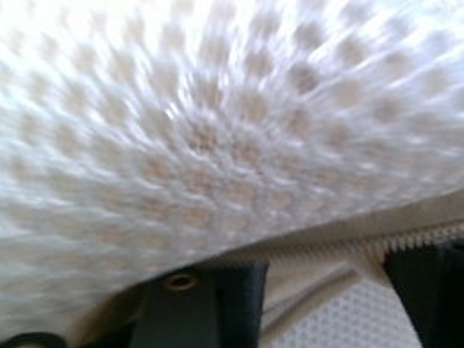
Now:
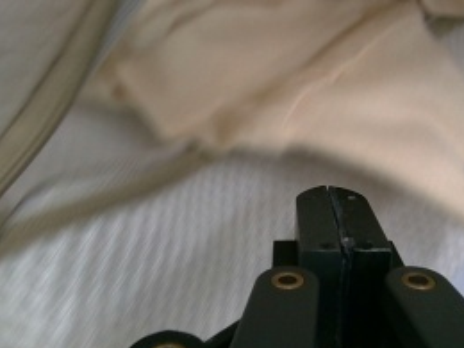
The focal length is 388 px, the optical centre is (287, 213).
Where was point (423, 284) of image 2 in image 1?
on the gripper
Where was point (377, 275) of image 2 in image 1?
on the gripper
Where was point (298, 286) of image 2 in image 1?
on the gripper
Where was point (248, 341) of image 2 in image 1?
on the gripper
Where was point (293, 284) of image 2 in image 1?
on the gripper
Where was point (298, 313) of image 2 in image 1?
on the gripper
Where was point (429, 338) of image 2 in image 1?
on the gripper
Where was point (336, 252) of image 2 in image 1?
on the gripper
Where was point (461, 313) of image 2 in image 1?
on the gripper
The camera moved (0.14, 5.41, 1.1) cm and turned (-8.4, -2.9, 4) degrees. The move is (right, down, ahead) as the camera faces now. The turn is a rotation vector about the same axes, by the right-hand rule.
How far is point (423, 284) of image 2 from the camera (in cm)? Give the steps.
In image 1: it moves with the camera, so can't triangulate
Depth by eye ≈ 7.4 cm
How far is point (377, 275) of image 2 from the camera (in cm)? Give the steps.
In image 1: it moves with the camera, so can't triangulate
Depth by eye ≈ 7.9 cm
